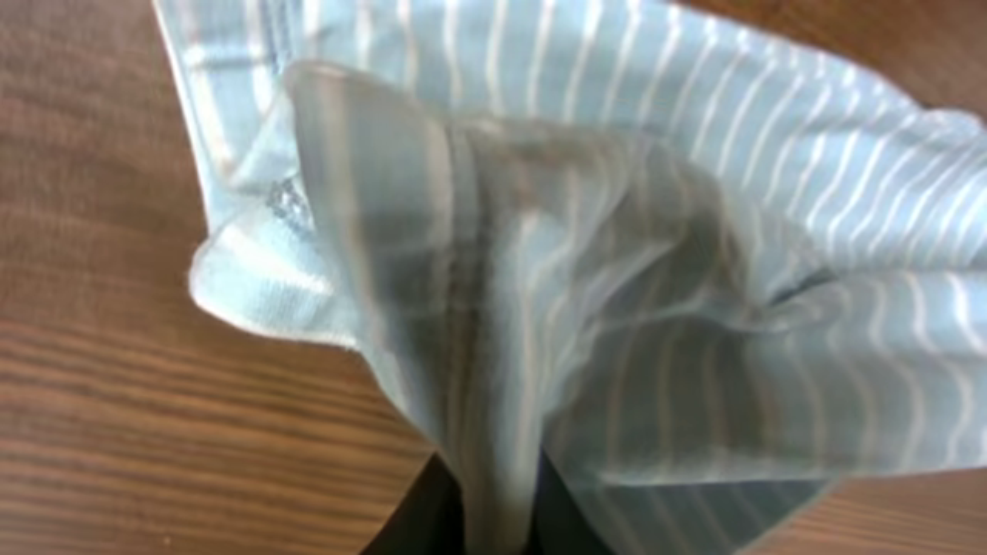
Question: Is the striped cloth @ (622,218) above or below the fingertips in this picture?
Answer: above

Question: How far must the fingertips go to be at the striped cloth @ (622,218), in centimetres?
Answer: 7.7 cm

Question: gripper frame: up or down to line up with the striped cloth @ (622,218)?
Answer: up

